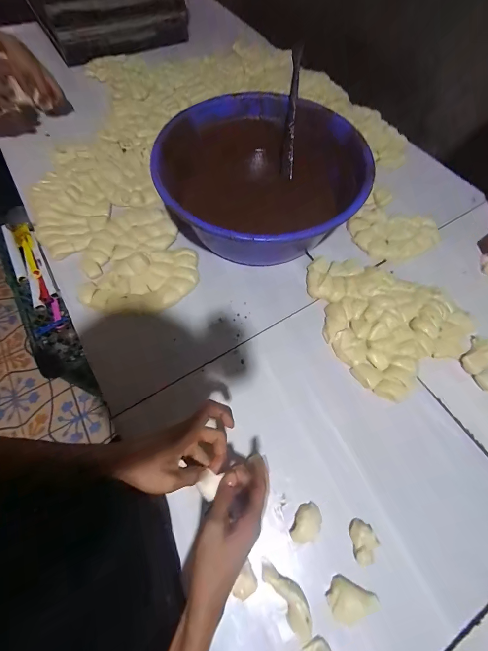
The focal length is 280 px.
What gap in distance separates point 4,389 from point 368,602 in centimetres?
169.4

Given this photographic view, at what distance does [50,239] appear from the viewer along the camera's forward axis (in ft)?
1.98

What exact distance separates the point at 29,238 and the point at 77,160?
11.26 inches

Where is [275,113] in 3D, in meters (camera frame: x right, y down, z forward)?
(0.075, -0.504, 0.664)

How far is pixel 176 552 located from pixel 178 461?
0.13m

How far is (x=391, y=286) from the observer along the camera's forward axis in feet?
1.88

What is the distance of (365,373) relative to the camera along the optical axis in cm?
49.7

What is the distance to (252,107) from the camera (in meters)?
0.64

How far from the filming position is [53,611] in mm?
308

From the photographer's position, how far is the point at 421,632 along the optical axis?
16.01 inches

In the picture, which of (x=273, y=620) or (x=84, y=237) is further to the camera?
(x=84, y=237)

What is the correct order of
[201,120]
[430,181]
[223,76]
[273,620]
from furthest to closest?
1. [223,76]
2. [430,181]
3. [201,120]
4. [273,620]

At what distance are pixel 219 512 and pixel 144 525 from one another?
0.14 metres

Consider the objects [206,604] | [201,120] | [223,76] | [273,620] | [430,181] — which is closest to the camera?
[206,604]

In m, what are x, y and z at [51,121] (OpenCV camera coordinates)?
(-0.560, -0.594, 0.812)

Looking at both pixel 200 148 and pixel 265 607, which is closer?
pixel 265 607

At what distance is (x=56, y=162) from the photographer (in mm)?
686

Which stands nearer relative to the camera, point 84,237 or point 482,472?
point 482,472

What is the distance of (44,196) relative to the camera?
655mm

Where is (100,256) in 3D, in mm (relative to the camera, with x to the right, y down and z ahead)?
(-308, -148, 599)

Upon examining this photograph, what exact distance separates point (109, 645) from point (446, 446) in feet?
1.83

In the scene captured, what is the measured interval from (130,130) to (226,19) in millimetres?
692

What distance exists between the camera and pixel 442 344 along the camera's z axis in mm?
521
